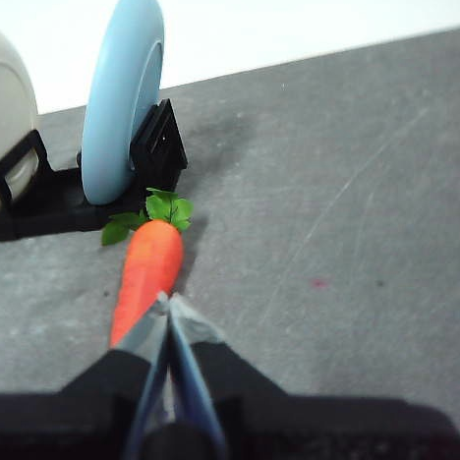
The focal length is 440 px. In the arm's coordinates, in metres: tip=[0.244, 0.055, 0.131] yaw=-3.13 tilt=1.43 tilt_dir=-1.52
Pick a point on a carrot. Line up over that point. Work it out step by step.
Carrot: at (147, 268)
Where the gripper would land: below the picture
Gap right in the picture ≈ -0.036 m
Gap up in the picture ≈ 0.149 m
Picture right, in the arm's axes = (cos(yaw), sin(yaw)) = (cos(-3.13), sin(-3.13)) = (-1.000, -0.012)
Picture up, in the arm's axes = (-sin(yaw), cos(yaw)) = (0.012, -1.000)
Move = gap right · picture right + gap up · picture up = -0.036 · (-1.000, -0.012) + 0.149 · (0.012, -1.000) = (0.038, -0.149) m
Goal = tip + move = (0.244, 0.055) + (0.038, -0.149) = (0.282, -0.094) m
Length of the move = √(0.038² + (-0.149)²) = 0.154 m
Already lined up (within 0.02 m)? 0.154 ≥ 0.02, so no
